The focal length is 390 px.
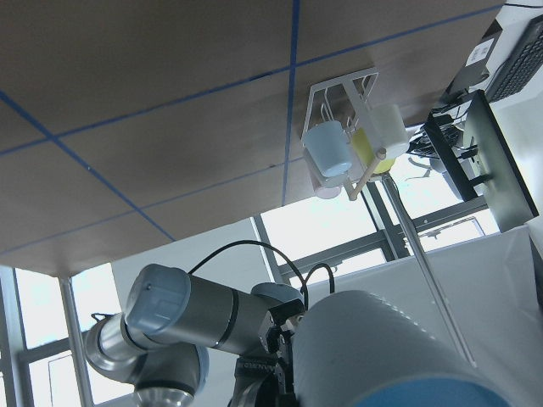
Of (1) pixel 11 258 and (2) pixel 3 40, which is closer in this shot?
(2) pixel 3 40

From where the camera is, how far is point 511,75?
1.19m

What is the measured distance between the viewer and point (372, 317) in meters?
0.19

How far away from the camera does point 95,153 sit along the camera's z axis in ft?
2.65

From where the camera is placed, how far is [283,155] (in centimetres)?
108.4

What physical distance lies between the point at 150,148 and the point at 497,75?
1011mm

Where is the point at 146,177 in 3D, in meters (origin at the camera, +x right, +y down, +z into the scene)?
(-0.321, -0.072, 1.008)

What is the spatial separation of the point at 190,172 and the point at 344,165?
46.5cm

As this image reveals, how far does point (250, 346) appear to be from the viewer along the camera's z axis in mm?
538

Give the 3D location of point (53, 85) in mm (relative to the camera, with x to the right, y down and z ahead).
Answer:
(-323, -178, 580)

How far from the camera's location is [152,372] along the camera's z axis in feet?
1.99

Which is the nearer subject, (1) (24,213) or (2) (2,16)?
(2) (2,16)

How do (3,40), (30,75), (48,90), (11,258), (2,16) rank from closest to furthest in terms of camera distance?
(2,16) → (3,40) → (30,75) → (48,90) → (11,258)

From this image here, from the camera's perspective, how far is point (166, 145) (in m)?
0.85

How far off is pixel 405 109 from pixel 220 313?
74.1 centimetres

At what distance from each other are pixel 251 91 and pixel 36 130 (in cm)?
37.9

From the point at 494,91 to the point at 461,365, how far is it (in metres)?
1.35

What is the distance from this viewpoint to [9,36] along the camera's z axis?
47.3 centimetres

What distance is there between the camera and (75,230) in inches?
42.76

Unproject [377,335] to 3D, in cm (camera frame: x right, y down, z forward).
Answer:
(4.6, 5.6, 17.0)

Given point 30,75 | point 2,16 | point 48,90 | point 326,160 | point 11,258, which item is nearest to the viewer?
point 2,16

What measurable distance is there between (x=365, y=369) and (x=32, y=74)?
59.5 centimetres

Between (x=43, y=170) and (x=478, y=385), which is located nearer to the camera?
(x=478, y=385)
